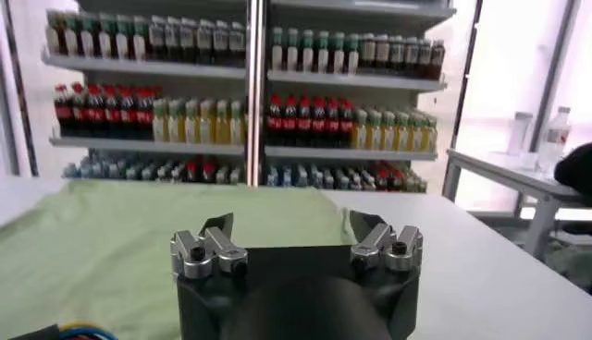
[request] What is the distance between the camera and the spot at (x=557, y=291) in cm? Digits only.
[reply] 30
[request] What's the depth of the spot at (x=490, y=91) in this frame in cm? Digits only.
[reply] 220
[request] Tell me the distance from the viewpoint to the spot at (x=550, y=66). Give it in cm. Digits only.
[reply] 215
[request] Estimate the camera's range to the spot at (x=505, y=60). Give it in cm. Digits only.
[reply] 212
